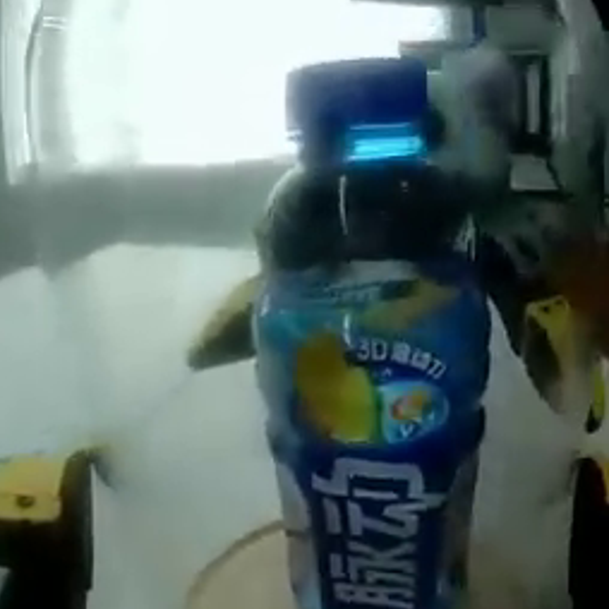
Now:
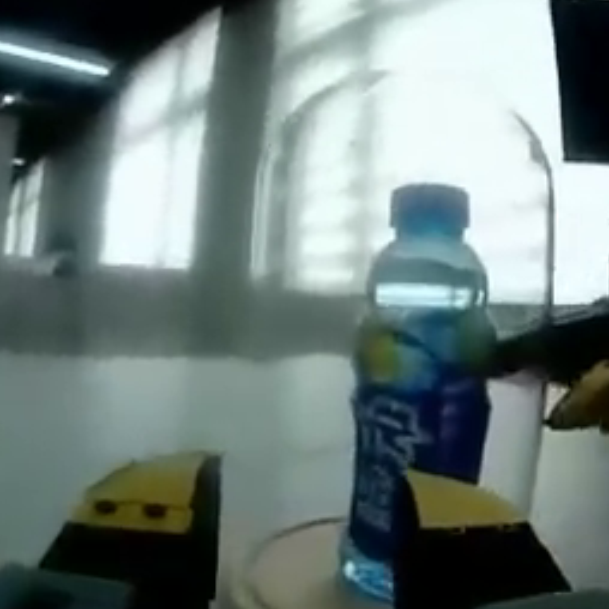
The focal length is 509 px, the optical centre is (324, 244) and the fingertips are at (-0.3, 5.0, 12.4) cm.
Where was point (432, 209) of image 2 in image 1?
[374, 108]
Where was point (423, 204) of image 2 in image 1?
[355, 102]
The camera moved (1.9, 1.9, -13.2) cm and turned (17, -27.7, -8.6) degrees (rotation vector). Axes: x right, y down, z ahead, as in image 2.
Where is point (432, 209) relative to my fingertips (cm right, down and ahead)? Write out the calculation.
Same point in image 1: (374, 108)
Lens distortion: small
Without the rotation = (374, 108) rotated by (-17, 27.7, 8.6) degrees = (665, 285)
Shift in x = 665 − 432 = 233 px
Pixels from centre = 665 − 324 = 341 px
Depth = (focal length × move right − pixels from centre × move ahead) / shift = (509 × 1.9 − 341 × (-13.2)) / 233 = (967.1 − (-4501.2)) / 233 = 5468.3 / 233 = 23.5 cm
Right of the camera = (x − centre x) × depth / focal length = (432 − 324) × 23.5 / 509 = 5.0 cm
Down from the camera = (y − centre y) × depth / focal length = (209 − 244) × 23.5 / 509 = -1.6 cm
Offset = (right, down, depth) − fingertips = (5.0, -1.6, 23.5) − (-0.3, 5.0, 12.4) = (5.3, -6.6, 11.1) cm
Between the fingers? no
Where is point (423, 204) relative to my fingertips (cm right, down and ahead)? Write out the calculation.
Same point in image 1: (355, 102)
Lens distortion: small
Without the rotation = (355, 102) rotated by (-17, 27.7, 8.6) degrees = (639, 276)
Shift in x = 639 − 423 = 216 px
Pixels from centre = 639 − 324 = 315 px
Depth = (focal length × move right − pixels from centre × move ahead) / shift = (509 × 1.9 − 315 × (-13.2)) / 216 = (967.1 − (-4158)) / 216 = 5125.1 / 216 = 23.7 cm
Right of the camera = (x − centre x) × depth / focal length = (423 − 324) × 23.7 / 509 = 4.6 cm
Down from the camera = (y − centre y) × depth / focal length = (204 − 244) × 23.7 / 509 = -1.9 cm
Offset = (right, down, depth) − fingertips = (4.6, -1.9, 23.7) − (-0.3, 5.0, 12.4) = (4.9, -6.9, 11.3) cm
Between the fingers? no
